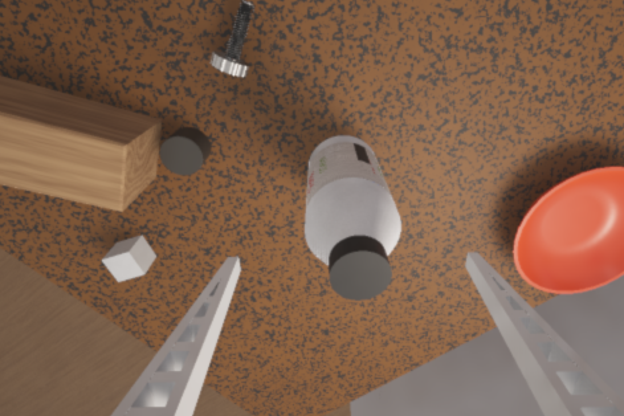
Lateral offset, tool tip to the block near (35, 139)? Lining my fingers up with the block near (35, 139) takes a sideways move of 18.0 centimetres to the left.
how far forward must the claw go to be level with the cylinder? In the pointing direction, the distance still to close between the jaws and the cylinder is 11.0 centimetres.
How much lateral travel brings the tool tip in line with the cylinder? Relative to the jaws, the side-to-side position of the cylinder is 11.1 centimetres to the left.
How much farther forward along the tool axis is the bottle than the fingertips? The fingertips would come level with the bottle after a forward move of 3.0 centimetres.
